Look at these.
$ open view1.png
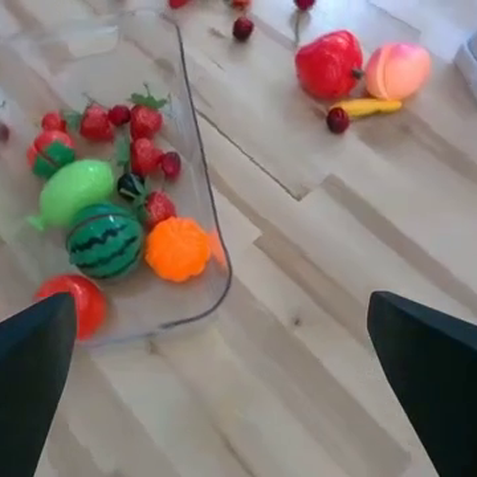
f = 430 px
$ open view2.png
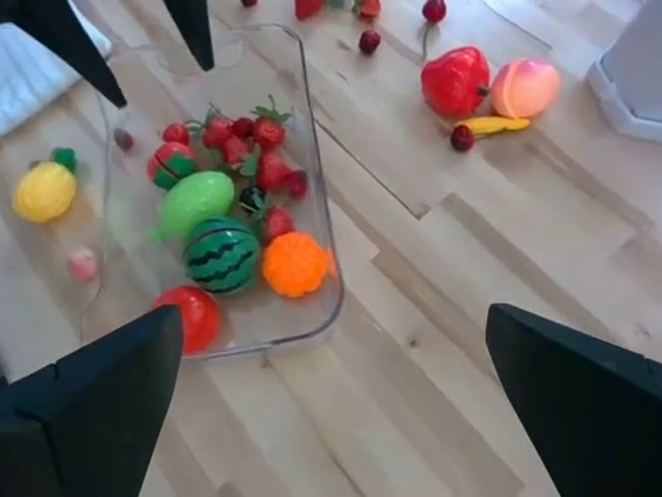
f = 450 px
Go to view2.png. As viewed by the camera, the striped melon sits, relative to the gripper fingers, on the left.
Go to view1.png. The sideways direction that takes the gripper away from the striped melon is right.
